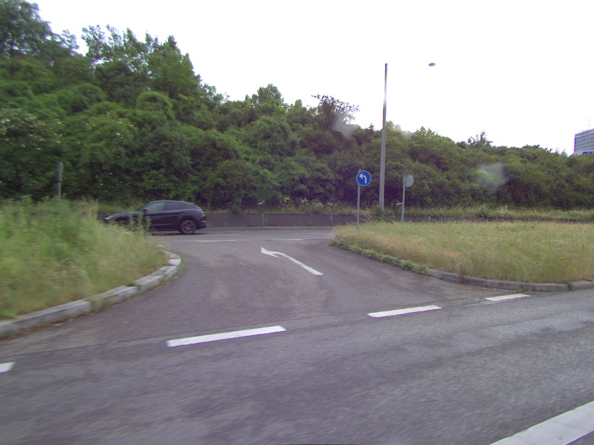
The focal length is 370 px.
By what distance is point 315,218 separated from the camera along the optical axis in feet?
82.5

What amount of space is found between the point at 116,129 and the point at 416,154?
25.5 metres

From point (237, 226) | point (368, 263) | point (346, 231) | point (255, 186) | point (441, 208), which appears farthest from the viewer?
point (441, 208)

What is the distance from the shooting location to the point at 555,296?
7276 mm

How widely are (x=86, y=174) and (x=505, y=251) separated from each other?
2092cm

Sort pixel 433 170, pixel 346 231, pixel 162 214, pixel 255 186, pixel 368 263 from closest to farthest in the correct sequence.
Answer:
pixel 368 263 → pixel 346 231 → pixel 162 214 → pixel 255 186 → pixel 433 170

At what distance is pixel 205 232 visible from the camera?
57.6 ft

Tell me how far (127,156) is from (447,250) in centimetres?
1910

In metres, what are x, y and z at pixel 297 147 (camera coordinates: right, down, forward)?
(0.09, -5.57, 28.43)

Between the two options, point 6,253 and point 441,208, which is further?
point 441,208

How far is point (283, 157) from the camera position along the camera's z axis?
86.8ft

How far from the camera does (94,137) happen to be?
21.4 metres

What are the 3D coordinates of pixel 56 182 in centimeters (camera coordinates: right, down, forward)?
(-1273, -203, 2029)

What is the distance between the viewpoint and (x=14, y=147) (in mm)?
19611

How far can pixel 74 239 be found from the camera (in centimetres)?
816

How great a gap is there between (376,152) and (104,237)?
25244 mm

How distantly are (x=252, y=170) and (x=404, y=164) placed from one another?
12.9m

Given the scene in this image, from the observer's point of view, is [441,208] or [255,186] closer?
[255,186]

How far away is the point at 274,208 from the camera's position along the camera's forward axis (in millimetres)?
24634

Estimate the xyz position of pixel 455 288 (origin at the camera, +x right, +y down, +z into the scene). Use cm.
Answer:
(349, 140, 782)

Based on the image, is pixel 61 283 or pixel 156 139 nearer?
pixel 61 283

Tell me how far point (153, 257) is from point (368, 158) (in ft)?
80.4

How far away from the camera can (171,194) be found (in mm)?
23306
